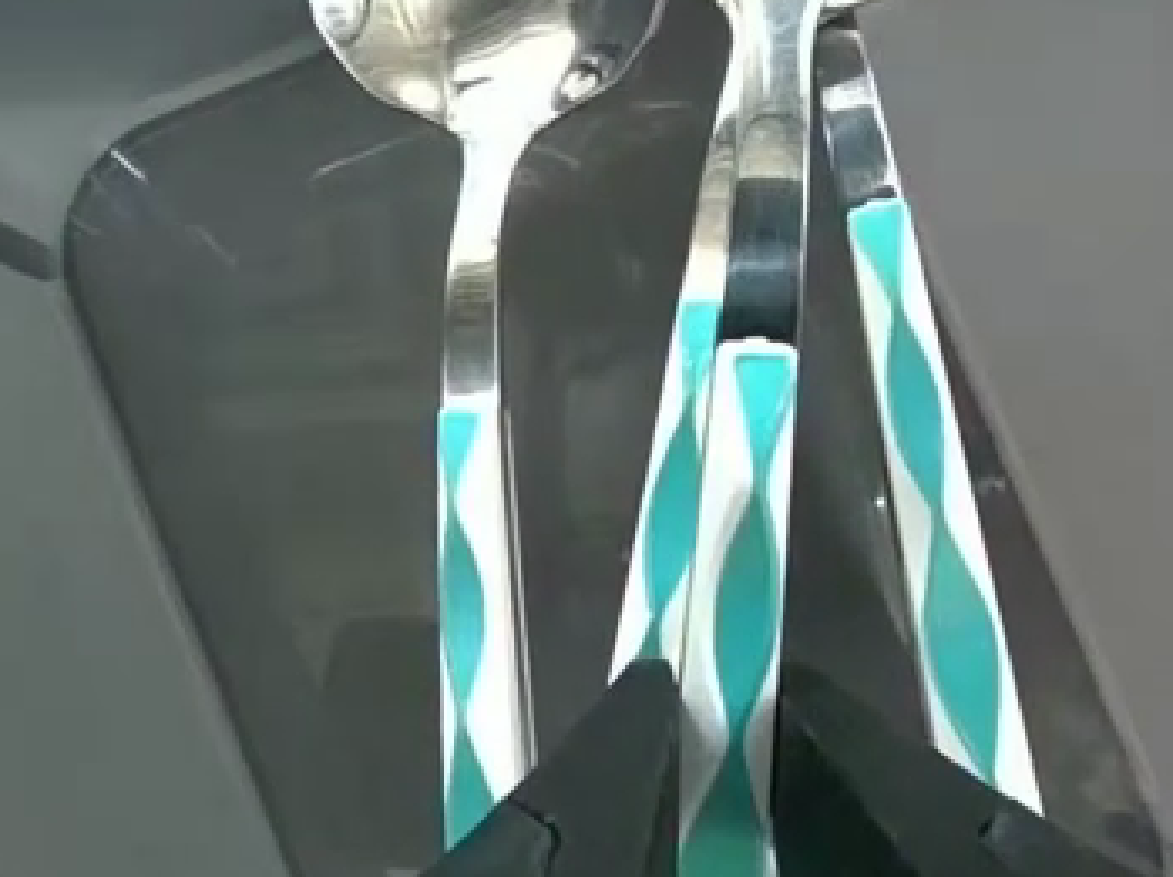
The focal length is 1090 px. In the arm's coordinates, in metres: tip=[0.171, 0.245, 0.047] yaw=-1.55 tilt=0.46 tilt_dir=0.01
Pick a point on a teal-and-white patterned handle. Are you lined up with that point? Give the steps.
Teal-and-white patterned handle: at (724, 542)
Going straight down, the gripper lands at: (725, 706)
Gap right in the picture ≈ -0.001 m
Gap up in the picture ≈ 0.015 m
Picture right, in the arm's axes = (cos(yaw), sin(yaw)) = (cos(-1.55), sin(-1.55)) = (0.021, -1.000)
Picture up, in the arm's axes = (-sin(yaw), cos(yaw)) = (1.000, 0.021)
Move = gap right × picture right + gap up × picture up = -0.001 × (0.021, -1.000) + 0.015 × (1.000, 0.021) = (0.015, 0.001) m
Target = tip + move = (0.171, 0.245) + (0.015, 0.001) = (0.186, 0.246) m
Length of the move = √(0.015² + 0.001²) = 0.015 m
Lined up (within 0.02 m)? 0.015 < 0.02, so yes
